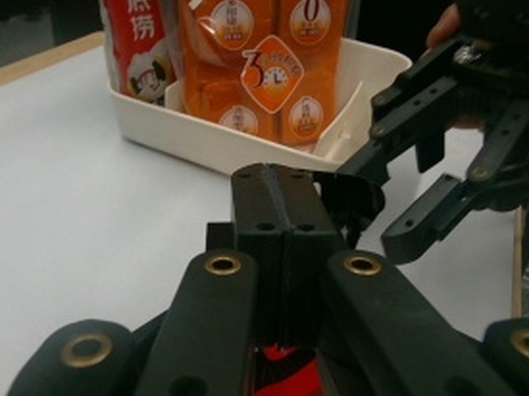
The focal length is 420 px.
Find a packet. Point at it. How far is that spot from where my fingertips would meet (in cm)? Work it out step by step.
Where the fingertips would meet: at (258, 199), depth: about 10.8 cm
Packet: at (139, 64), depth: about 33.5 cm
Forward = object depth - fingertip depth = 33.5 - 10.8 = 22.7 cm
Right of the fingertips: about -8.6 cm
Down from the fingertips: about -11.9 cm
Distance = sqrt(forward^2 + right^2 + down^2) = sqrt(22.7^2 + (-8.6)^2 + (-11.9)^2) = 27.0 cm
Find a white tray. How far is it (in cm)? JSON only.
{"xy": [156, 125], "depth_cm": 34.6}
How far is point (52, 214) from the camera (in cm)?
30.7
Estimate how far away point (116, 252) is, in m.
0.286
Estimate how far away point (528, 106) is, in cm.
17.7
